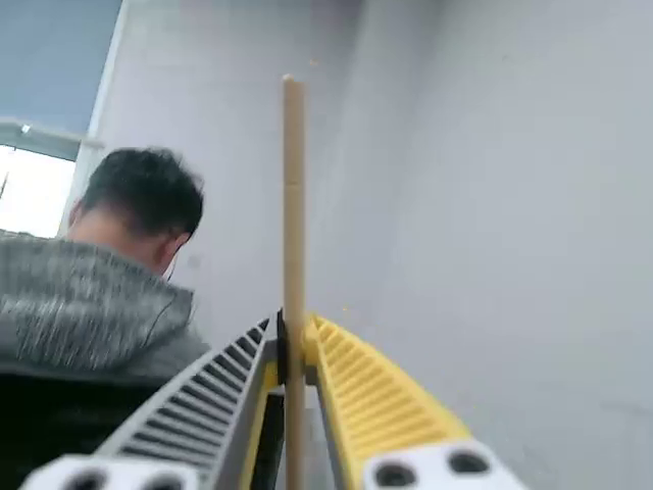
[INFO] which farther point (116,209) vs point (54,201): Point (54,201).
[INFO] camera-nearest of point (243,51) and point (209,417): Point (209,417).
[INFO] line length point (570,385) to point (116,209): 83.7 cm.
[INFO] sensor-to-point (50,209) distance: 157.5 cm.
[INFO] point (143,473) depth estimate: 7.0 cm.
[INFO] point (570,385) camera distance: 85.4 cm.
